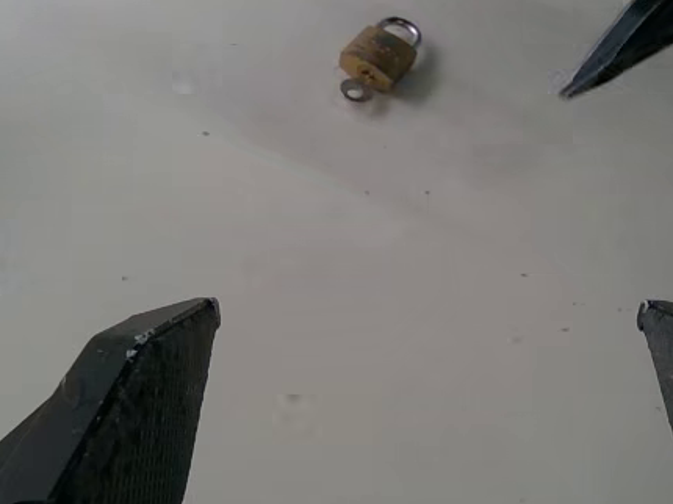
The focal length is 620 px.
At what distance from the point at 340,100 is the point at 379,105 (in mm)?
14

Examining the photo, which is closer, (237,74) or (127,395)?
(127,395)

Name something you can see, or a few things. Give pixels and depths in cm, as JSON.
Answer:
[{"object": "padlock", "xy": [377, 54], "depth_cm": 23.1}]

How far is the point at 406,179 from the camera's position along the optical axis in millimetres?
208

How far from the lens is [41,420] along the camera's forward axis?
2.60 inches

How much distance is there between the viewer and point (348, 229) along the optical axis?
19.1 cm

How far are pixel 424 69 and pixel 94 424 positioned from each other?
208 millimetres

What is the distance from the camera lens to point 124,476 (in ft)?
0.221

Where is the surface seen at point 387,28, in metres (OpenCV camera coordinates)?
(0.021, -0.091, 0.253)

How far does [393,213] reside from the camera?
198 millimetres

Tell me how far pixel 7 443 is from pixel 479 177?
175mm

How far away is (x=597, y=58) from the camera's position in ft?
0.609

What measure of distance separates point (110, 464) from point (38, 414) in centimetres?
1.0

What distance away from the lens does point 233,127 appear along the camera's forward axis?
0.684 feet

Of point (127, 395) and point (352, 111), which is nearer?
point (127, 395)

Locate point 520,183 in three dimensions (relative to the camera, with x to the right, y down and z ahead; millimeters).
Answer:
(64, -24, 212)

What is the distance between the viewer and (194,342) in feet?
0.307
